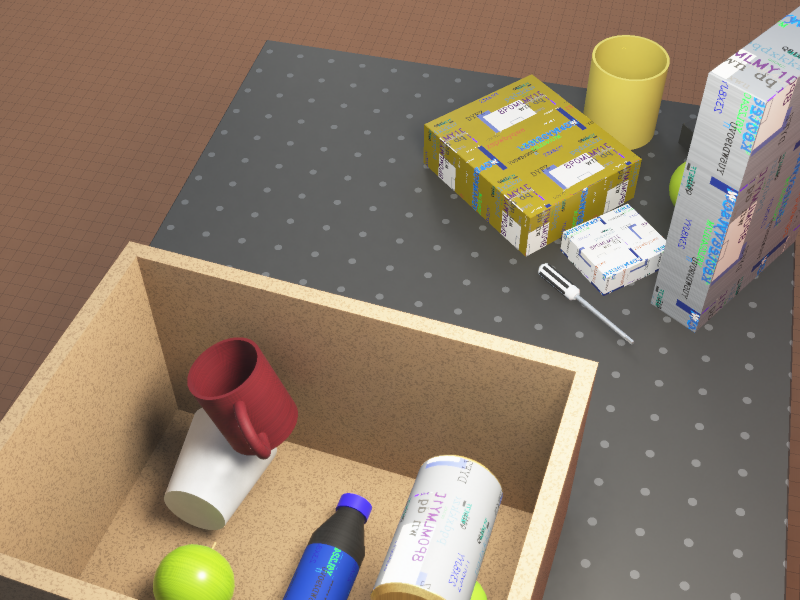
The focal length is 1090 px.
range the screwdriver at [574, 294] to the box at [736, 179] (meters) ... 0.23
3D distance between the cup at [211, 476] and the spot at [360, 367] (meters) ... 0.16
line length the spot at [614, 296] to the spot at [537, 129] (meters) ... 0.22
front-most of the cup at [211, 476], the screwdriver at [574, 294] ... cup
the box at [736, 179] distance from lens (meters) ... 0.97
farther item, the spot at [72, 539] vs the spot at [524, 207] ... spot at [524, 207]
